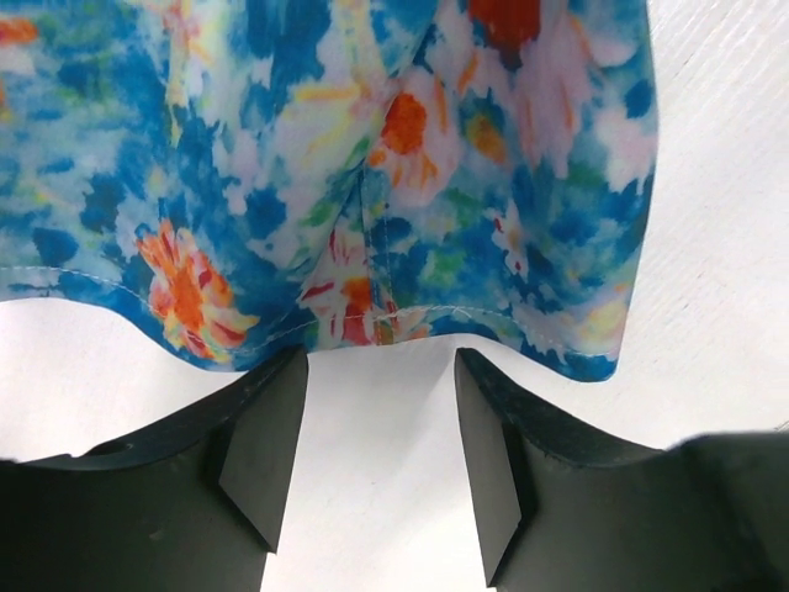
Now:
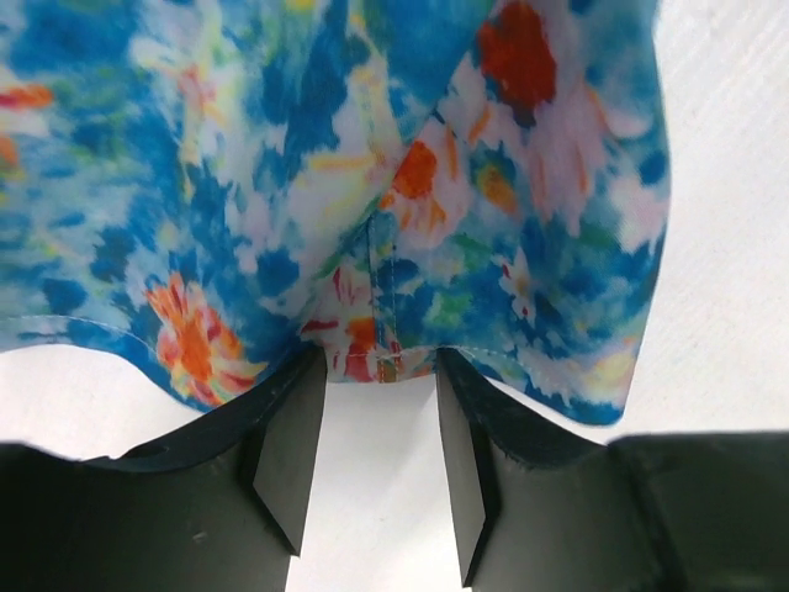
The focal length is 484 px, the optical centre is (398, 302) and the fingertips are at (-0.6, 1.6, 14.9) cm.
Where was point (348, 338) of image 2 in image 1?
[344, 299]
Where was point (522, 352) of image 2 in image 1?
[516, 309]
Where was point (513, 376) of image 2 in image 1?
[509, 335]
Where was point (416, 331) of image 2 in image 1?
[411, 290]
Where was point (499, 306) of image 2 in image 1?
[493, 262]
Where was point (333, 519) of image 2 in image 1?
[333, 498]
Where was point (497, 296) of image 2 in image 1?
[490, 252]
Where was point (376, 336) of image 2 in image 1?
[372, 296]
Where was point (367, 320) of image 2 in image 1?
[363, 280]
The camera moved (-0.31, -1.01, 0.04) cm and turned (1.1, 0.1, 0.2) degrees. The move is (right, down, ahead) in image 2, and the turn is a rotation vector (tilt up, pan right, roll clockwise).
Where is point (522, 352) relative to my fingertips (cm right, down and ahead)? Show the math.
In image 1: (516, 309)
Lens distortion: small
Without the rotation = (516, 309) rotated by (-1.1, -0.1, -0.2) degrees = (515, 318)
Disparity in y = 318 - 352 = -34 px
Pixels from centre = 318 - 302 = 16 px
Depth = (focal length · move down - pixels from centre · move ahead) / disparity = (484 · (-1.01) - 16 · 0.04) / (-34) = (-488.84 - 0.64) / (-34) = -489.48 / (-34) = 14.4 cm
Right of the camera = (x - centre x) · depth / focal length = (522 - 398) · 14.4 / 484 = 3.7 cm
Down from the camera = (y - centre y) · depth / focal length = (352 - 302) · 14.4 / 484 = 1.5 cm
Offset = (right, down, depth) - fingertips = (3.7, 1.5, 14.4) - (-0.6, 1.6, 14.9) = (4.3, -0.1, -0.5) cm
Between the fingers? maybe
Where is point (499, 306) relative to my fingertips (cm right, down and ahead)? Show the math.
In image 1: (493, 262)
Lens distortion: small
Without the rotation = (493, 262) rotated by (-1.1, -0.1, -0.2) degrees = (492, 271)
Disparity in y = 271 - 306 = -35 px
Pixels from centre = 271 - 302 = -31 px
Depth = (focal length · move down - pixels from centre · move ahead) / disparity = (484 · (-1.01) - (-31) · 0.04) / (-35) = (-488.84 - (-1.24)) / (-35) = -487.6 / (-35) = 13.9 cm
Right of the camera = (x - centre x) · depth / focal length = (499 - 398) · 13.9 / 484 = 2.9 cm
Down from the camera = (y - centre y) · depth / focal length = (306 - 302) · 13.9 / 484 = 0.1 cm
Offset = (right, down, depth) - fingertips = (2.9, 0.1, 13.9) - (-0.6, 1.6, 14.9) = (3.5, -1.5, -1.0) cm
Between the fingers? maybe
